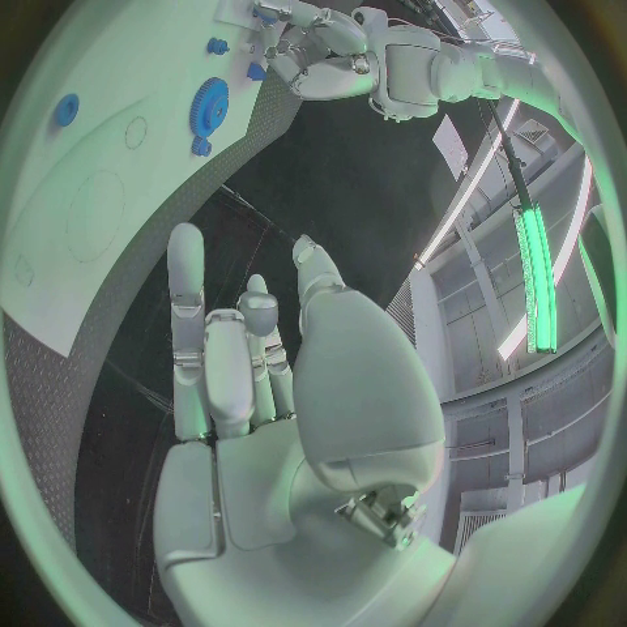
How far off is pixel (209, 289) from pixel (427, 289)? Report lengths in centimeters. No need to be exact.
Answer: That's roughly 280 cm.
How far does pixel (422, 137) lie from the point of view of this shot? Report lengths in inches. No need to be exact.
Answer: That's 27 in.
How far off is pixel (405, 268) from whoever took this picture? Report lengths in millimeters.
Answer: Approximately 1088 mm.
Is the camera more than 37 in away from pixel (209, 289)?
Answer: no
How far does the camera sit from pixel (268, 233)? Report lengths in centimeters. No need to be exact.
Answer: I'd estimate 85 cm.
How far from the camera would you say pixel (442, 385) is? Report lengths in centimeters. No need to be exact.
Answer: I'd say 170 cm.
